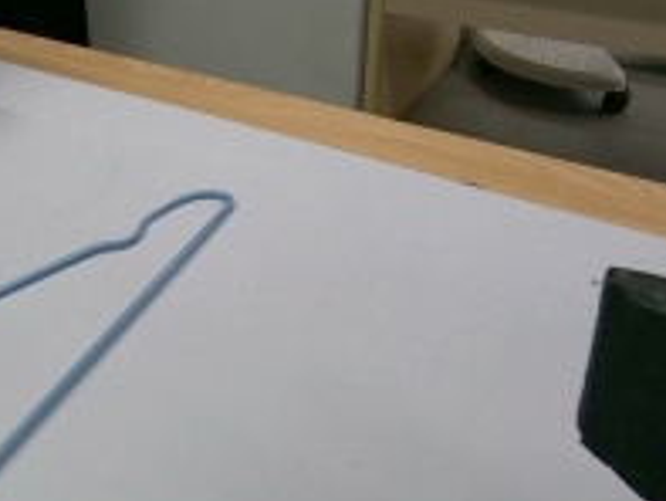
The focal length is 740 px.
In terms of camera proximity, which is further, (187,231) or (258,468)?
(187,231)

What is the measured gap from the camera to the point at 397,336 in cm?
35.5

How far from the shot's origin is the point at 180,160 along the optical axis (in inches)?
18.87

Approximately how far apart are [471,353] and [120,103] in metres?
0.342

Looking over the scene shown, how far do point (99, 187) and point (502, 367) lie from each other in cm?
26.1

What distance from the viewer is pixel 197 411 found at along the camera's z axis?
0.310 meters

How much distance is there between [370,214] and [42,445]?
0.227 meters

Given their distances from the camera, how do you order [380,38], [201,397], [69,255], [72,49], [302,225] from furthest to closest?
[380,38] → [72,49] → [302,225] → [69,255] → [201,397]

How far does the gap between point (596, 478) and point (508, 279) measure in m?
0.120

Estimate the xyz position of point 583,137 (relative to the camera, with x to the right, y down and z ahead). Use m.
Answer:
(0.529, -0.246, 1.724)

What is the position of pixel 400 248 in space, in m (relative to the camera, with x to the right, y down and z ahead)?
(0.034, -0.001, 0.411)

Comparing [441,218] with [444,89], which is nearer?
[441,218]

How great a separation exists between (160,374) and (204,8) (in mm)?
1422

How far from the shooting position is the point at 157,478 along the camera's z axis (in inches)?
11.06

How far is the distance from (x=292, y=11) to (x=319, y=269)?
1255 millimetres

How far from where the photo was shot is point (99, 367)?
32.6cm

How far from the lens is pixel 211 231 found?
0.417m

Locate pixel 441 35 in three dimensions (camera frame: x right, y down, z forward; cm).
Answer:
(25.5, -52.8, 188.8)

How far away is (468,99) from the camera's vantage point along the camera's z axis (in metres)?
1.864

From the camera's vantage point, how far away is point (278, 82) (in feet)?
5.395

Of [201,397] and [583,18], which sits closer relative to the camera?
[201,397]

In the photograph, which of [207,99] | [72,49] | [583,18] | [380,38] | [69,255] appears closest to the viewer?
[69,255]

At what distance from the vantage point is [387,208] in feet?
1.455
